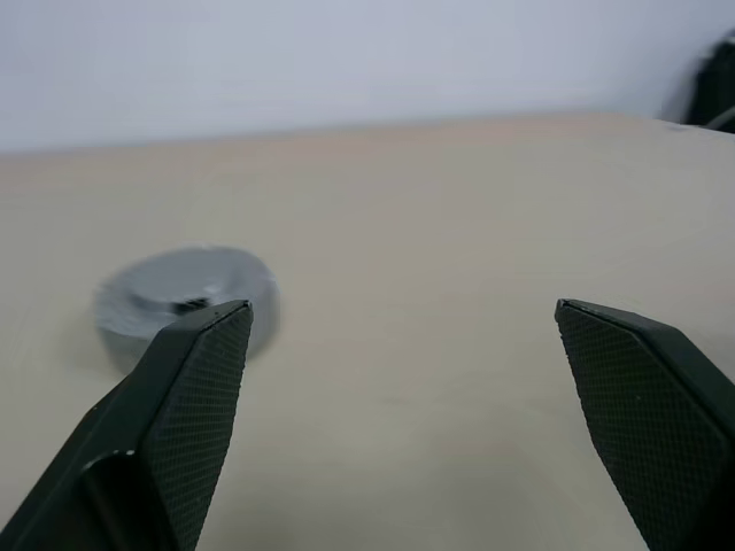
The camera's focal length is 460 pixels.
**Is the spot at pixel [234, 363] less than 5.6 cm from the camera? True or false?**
False

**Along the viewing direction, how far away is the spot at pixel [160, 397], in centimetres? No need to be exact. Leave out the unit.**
6

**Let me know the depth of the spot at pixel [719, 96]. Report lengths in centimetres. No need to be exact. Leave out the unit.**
86

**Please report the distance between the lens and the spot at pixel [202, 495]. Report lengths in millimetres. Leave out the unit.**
71

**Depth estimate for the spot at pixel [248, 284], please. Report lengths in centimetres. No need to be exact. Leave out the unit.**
22

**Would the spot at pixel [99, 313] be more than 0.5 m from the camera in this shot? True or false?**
False

